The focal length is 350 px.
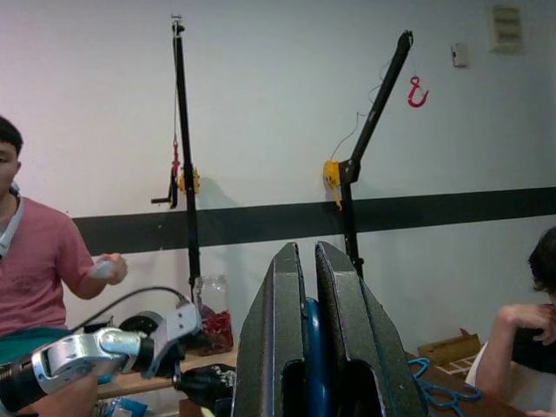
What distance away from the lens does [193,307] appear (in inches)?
20.66

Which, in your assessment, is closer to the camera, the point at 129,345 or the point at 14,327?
the point at 129,345

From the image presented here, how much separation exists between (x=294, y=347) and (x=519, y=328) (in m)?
1.071

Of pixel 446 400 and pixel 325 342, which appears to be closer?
pixel 325 342

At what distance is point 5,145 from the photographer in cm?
97.3

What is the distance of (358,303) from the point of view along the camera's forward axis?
0.260ft

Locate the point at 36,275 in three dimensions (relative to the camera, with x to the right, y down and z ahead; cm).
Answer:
(-71.7, 21.2, 103.0)

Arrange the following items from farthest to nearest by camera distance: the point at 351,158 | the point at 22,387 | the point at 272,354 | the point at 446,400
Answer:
the point at 351,158
the point at 446,400
the point at 22,387
the point at 272,354

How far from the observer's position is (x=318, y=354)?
7.2 centimetres

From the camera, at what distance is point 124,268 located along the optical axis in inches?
45.49

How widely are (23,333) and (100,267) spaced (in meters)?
0.264

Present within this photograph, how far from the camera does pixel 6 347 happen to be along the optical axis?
38.48 inches

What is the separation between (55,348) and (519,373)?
103.0cm

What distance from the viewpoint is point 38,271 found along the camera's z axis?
3.394 feet

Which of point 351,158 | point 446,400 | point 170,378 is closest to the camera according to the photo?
point 170,378

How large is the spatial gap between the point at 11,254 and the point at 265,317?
119.6 centimetres

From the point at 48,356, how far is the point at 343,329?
0.523m

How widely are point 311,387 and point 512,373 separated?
1.084 m

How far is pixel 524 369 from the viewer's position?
0.889 m

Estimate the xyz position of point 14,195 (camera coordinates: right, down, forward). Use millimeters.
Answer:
(-792, -26, 1045)

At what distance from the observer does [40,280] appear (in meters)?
1.043

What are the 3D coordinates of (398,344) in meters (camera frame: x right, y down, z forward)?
(0.025, 0.029, 0.073)
